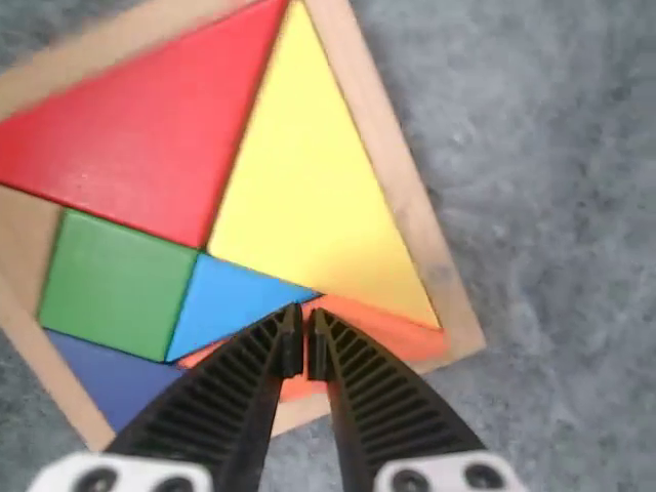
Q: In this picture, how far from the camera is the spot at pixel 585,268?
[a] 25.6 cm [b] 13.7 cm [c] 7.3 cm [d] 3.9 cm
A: b
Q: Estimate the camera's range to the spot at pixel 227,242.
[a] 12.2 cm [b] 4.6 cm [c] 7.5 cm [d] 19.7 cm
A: a
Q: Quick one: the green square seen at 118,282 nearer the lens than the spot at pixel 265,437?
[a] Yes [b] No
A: b
